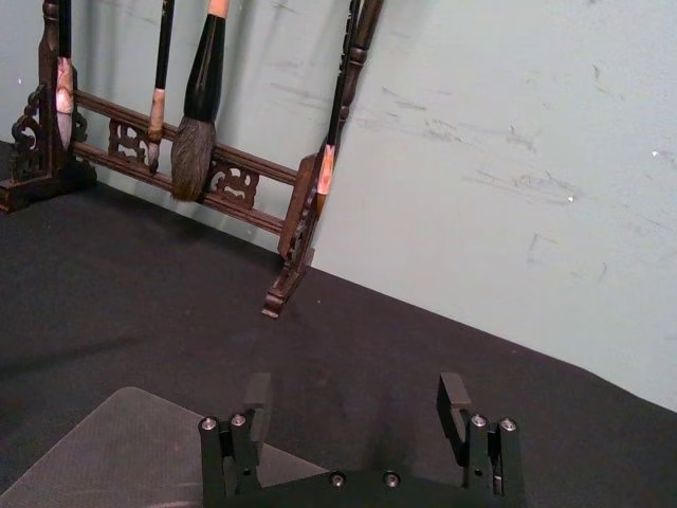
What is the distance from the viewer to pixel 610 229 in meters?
0.337

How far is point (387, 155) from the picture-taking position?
14.15 inches

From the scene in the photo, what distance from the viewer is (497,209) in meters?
0.353

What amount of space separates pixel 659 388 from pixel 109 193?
1.853 feet

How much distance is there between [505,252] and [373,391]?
172mm

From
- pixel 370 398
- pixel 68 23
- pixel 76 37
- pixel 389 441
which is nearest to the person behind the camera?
pixel 389 441

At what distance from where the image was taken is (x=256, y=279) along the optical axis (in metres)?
0.372

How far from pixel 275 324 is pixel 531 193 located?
23.4 centimetres

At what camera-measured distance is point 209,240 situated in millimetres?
407

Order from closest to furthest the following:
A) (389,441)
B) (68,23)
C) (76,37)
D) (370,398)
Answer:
(389,441), (370,398), (68,23), (76,37)

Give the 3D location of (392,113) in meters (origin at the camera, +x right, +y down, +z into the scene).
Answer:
(0.047, -0.117, 0.345)

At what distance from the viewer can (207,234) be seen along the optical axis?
416mm

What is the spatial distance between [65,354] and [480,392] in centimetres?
28.9

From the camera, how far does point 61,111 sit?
13.41 inches

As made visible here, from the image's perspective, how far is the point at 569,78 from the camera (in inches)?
11.96

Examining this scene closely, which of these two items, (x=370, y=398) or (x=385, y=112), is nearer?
(x=370, y=398)

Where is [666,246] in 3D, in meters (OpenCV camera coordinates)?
(0.266, -0.007, 0.331)

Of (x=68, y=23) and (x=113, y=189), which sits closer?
(x=68, y=23)

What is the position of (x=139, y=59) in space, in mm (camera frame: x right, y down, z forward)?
(-185, -183, 388)

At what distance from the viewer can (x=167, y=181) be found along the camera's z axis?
35.4 cm

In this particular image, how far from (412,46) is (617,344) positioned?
315 mm

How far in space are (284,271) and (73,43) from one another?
307 mm

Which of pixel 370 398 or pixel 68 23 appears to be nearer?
pixel 370 398
